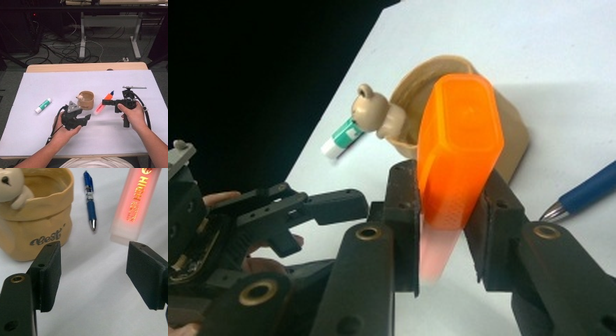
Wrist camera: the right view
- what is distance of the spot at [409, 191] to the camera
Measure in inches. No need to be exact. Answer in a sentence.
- From where the picture was taken, the spot at [409, 191] is about 3 inches away.
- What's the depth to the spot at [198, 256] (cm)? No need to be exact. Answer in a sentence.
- The spot at [198, 256] has a depth from the camera of 19 centimetres.
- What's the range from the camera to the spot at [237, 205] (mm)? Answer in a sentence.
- The spot at [237, 205] sits 220 millimetres from the camera.
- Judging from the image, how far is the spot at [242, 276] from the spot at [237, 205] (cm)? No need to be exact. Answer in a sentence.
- The distance of the spot at [242, 276] from the spot at [237, 205] is about 6 centimetres.
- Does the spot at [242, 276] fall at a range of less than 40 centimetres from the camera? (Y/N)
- Y
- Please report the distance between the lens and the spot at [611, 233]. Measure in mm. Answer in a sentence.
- Looking through the camera, the spot at [611, 233] is about 146 millimetres away.
